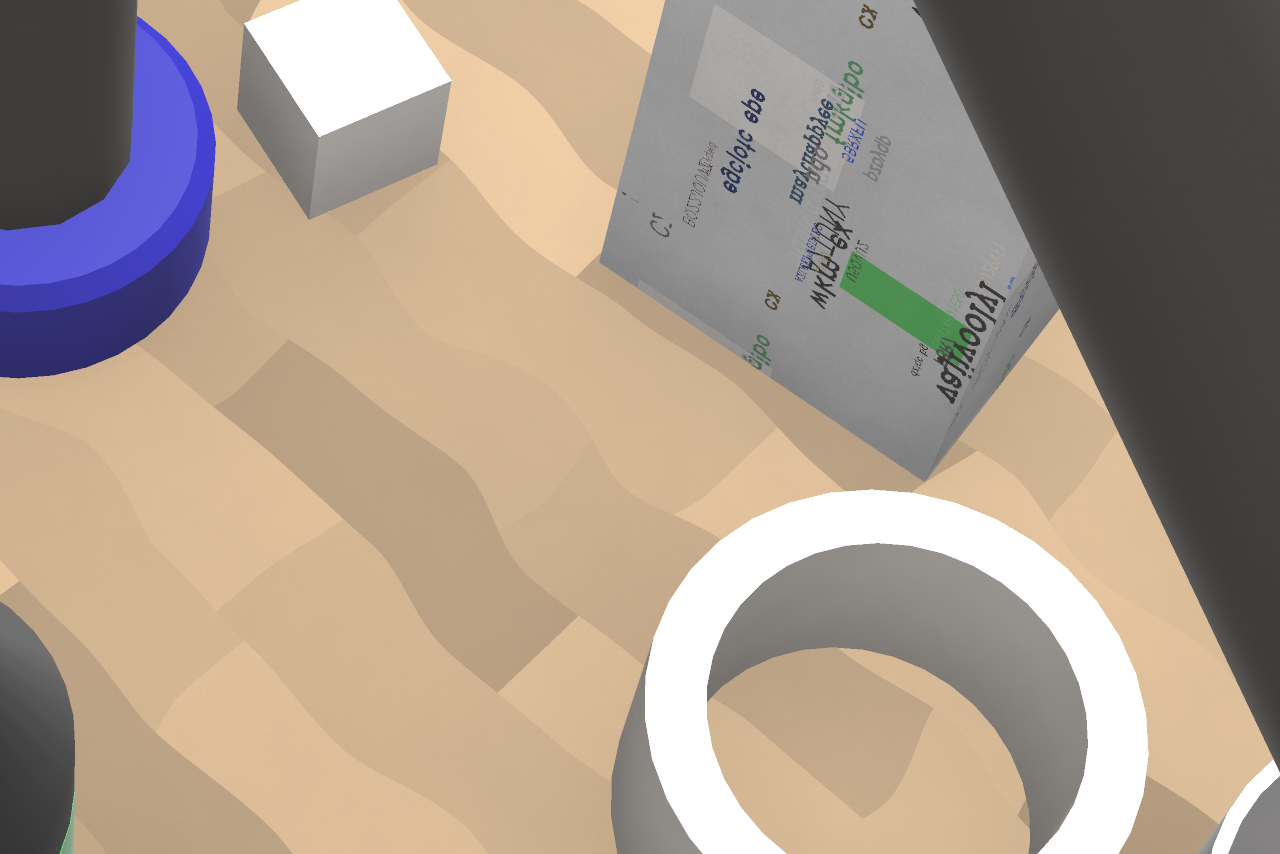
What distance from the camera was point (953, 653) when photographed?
753mm

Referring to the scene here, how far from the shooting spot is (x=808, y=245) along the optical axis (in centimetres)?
74.8

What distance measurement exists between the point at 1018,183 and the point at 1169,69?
0.071ft

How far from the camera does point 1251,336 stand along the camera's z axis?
0.911 ft

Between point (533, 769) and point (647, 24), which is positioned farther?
point (647, 24)

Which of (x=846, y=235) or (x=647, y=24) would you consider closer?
(x=846, y=235)

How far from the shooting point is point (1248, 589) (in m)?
0.284

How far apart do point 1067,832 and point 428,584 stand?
14.8 cm

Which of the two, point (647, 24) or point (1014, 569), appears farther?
point (647, 24)

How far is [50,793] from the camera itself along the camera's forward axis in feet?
1.904

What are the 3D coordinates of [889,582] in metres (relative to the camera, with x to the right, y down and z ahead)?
(0.051, 0.032, 0.738)

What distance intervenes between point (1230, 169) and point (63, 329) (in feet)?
1.641

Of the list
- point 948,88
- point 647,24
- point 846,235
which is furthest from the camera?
point 647,24

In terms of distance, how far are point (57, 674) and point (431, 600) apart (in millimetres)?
171

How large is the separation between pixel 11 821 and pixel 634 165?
0.810ft

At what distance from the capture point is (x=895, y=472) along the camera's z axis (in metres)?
0.787

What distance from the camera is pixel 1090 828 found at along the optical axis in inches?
27.50

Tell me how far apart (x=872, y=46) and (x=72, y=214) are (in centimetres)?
17.5

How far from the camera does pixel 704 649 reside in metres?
0.705

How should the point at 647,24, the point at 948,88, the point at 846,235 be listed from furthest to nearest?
the point at 647,24 > the point at 846,235 > the point at 948,88

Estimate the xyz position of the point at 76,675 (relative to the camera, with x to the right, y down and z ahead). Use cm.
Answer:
(-11.5, 5.1, 73.6)

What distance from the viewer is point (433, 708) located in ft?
2.440

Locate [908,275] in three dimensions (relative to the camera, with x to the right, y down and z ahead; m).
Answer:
(0.055, -0.031, 0.734)
